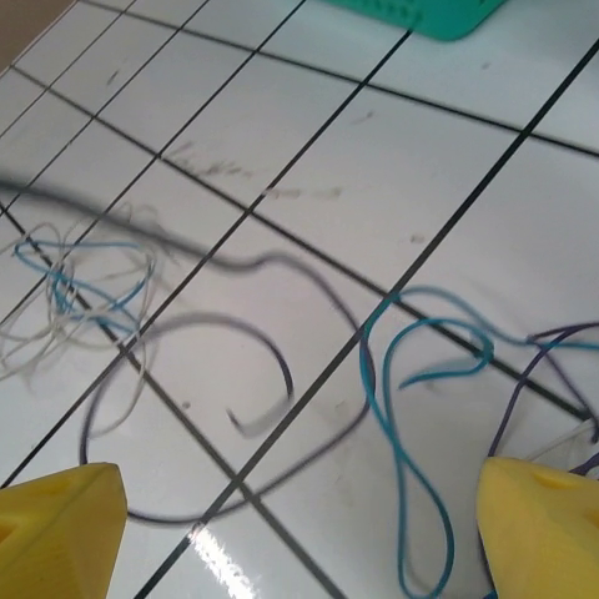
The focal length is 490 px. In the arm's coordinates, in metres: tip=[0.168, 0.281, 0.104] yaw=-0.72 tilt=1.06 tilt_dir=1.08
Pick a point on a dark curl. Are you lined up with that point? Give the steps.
Dark curl: at (288, 377)
Spot straight below the gripper: (406, 538)
Offset right in the picture ≈ -0.042 m
Offset up in the picture ≈ 0.067 m
Picture right, in the arm's axes = (cos(yaw), sin(yaw)) = (cos(-0.72), sin(-0.72)) = (0.752, -0.659)
Picture up, in the arm's axes = (-sin(yaw), cos(yaw)) = (0.659, 0.752)
Move = offset right * picture right + offset up * picture up = -0.042 * (0.752, -0.659) + 0.067 * (0.659, 0.752) = (0.013, 0.078) m
New position = tip + move = (0.168, 0.281) + (0.013, 0.078) = (0.181, 0.359) m
Distance to move = sqrt(0.013^2 + 0.078^2) = 0.079 m
Lined up (within 0.02 m)? 0.079 >= 0.02, so no
